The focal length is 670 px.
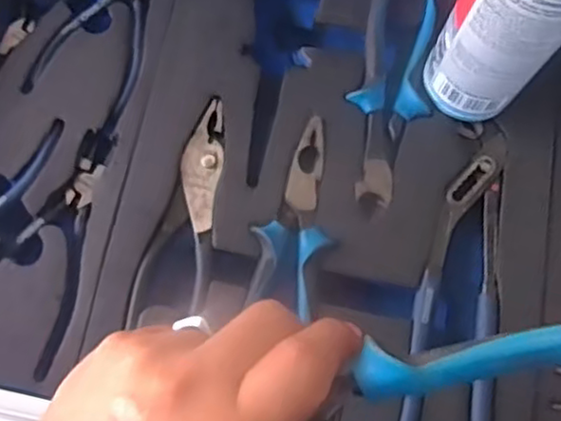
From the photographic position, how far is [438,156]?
474 mm

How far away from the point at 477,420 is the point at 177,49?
0.320 metres

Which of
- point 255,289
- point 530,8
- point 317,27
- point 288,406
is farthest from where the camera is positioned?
point 317,27

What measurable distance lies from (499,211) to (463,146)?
51 mm

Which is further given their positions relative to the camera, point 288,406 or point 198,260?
point 198,260

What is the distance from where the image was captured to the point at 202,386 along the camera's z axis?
0.231 meters

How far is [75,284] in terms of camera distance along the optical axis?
0.445 m

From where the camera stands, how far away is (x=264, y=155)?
470 mm

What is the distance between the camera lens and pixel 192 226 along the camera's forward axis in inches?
18.06

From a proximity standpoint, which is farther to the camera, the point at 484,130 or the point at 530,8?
the point at 484,130

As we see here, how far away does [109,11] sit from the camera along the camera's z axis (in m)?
0.492

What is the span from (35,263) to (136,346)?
226mm

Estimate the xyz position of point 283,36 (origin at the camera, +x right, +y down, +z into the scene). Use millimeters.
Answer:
(2, -129, 492)

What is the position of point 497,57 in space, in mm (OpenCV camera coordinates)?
(126, -89, 393)

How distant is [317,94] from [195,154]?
9.8 cm

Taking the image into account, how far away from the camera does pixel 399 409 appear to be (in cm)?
43.0

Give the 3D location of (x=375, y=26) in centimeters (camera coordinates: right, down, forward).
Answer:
(7.0, -13.6, 49.3)

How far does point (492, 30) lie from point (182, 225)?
23.2 cm

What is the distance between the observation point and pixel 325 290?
0.447 metres

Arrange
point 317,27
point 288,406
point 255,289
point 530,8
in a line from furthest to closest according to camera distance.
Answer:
point 317,27 > point 255,289 > point 530,8 > point 288,406

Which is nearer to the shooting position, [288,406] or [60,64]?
[288,406]

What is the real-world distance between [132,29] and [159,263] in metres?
0.176

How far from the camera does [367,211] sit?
46.4 centimetres
